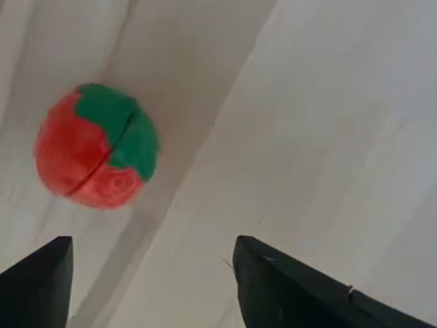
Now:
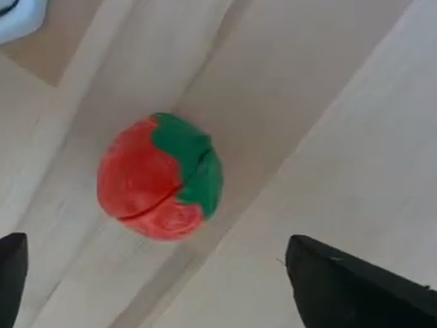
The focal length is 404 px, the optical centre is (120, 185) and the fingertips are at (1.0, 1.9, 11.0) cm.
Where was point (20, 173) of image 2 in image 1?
out of view
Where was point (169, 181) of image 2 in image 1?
[98, 148]
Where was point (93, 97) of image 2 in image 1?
[22, 80]
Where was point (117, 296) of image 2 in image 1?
[85, 273]
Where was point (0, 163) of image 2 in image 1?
out of view
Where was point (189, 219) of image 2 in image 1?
[128, 182]
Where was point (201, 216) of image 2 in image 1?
[139, 178]
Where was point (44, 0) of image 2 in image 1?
out of view
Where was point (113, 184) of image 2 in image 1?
[47, 162]
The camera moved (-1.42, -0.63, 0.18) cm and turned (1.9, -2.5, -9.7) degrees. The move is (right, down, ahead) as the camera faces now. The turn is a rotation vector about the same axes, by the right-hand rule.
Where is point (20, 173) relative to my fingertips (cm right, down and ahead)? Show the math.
In image 1: out of view, so can't triangulate
Estimated depth ≈ 16.8 cm
Right of the camera = (x - centre x) * depth / focal length = (20 - 120) * 16.8 / 404 = -4.2 cm
Down from the camera = (y - centre y) * depth / focal length = (173 - 185) * 16.8 / 404 = -0.5 cm
Offset = (right, down, depth) - fingertips = (-4.2, -0.5, 16.8) - (1.0, 1.9, 11.0) = (-5.2, -2.4, 5.8) cm
If I closed now, would that point be between the fingertips? no
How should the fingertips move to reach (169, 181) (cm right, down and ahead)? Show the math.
In image 1: (98, 148)
Lens distortion: small
Without the rotation = (98, 148) rotated by (-1.9, 2.5, 9.7) degrees = (121, 160)
Parallax in x = 121 - 169 = -48 px
Pixels from centre = 121 - 120 = 1 px
Depth = (focal length * move right - pixels from centre * move ahead) / parallax = (404 * (-1.42) - 1 * 0.18) / (-48) = (-573.68 - 0.18) / (-48) = -573.86 / (-48) = 12.0 cm
Right of the camera = (x - centre x) * depth / focal length = (169 - 120) * 12.0 / 404 = 1.5 cm
Down from the camera = (y - centre y) * depth / focal length = (181 - 185) * 12.0 / 404 = -0.1 cm
Offset = (right, down, depth) - fingertips = (1.5, -0.1, 12.0) - (1.0, 1.9, 11.0) = (0.5, -2.0, 1.0) cm
If I closed now, would that point be between the fingertips? no
